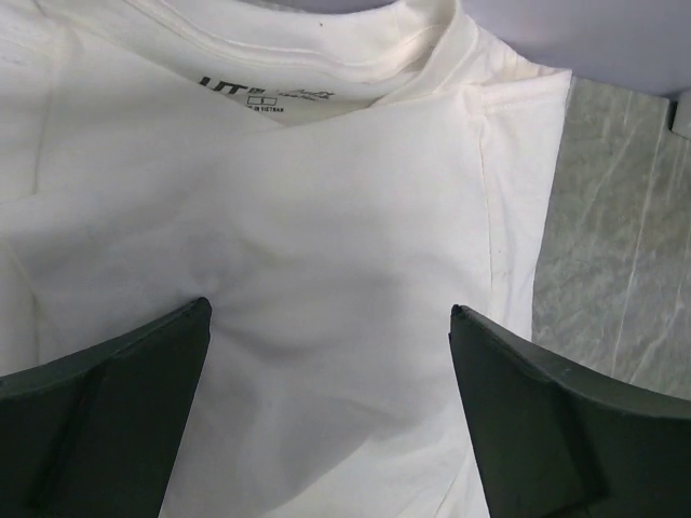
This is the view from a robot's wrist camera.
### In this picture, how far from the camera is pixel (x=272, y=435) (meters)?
Somewhere near 0.176 meters.

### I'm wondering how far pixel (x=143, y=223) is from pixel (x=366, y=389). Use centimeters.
It's about 12.3 centimeters.

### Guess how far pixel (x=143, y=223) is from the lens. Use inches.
Roughly 5.4 inches from the viewpoint.

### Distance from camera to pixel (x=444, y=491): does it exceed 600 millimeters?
No

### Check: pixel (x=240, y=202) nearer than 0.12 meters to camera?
No

